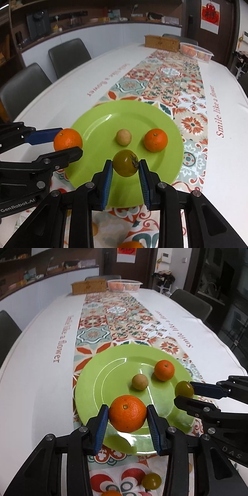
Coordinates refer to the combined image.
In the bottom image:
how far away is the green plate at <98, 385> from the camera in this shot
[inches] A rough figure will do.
Around 8 in.
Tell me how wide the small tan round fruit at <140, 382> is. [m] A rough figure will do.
It's about 0.03 m across.
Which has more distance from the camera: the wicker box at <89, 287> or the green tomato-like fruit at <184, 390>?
The wicker box is more distant.
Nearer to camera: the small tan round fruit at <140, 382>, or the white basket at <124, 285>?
The small tan round fruit.
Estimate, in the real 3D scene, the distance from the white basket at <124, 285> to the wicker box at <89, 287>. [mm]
It comes to 254 mm.
